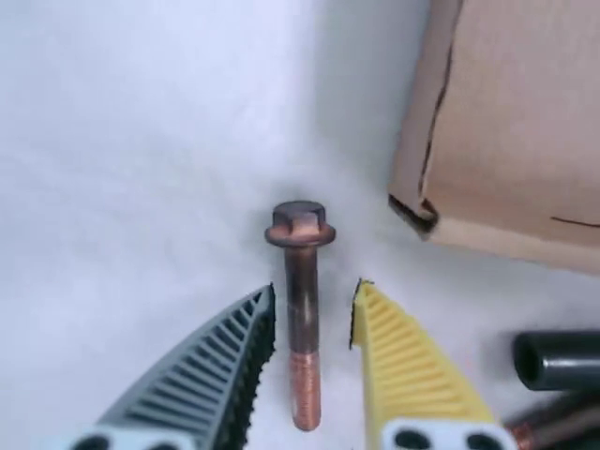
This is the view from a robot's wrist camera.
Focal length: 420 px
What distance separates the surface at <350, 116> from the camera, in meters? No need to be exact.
0.13 m

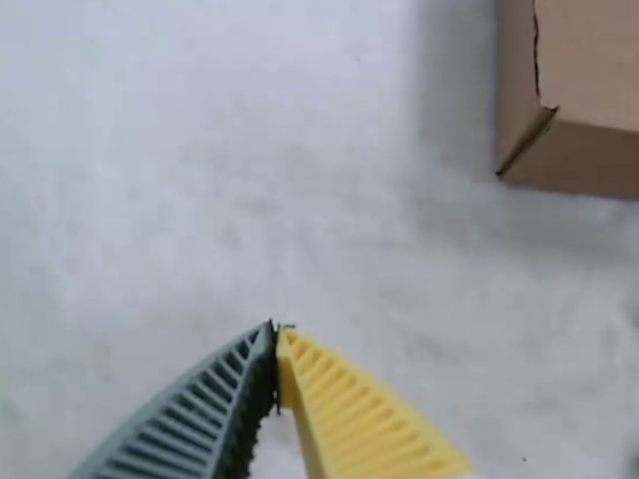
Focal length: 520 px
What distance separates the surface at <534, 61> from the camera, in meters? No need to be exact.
0.16 m

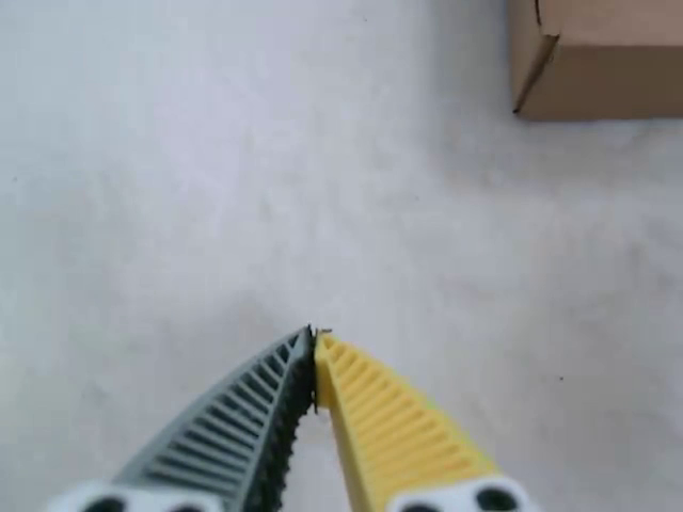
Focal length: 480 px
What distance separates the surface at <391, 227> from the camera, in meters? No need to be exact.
0.17 m

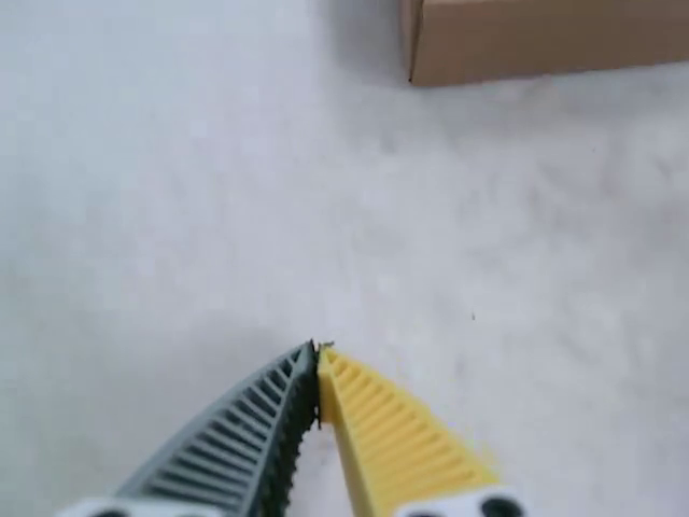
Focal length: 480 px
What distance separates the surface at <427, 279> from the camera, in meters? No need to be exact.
0.16 m

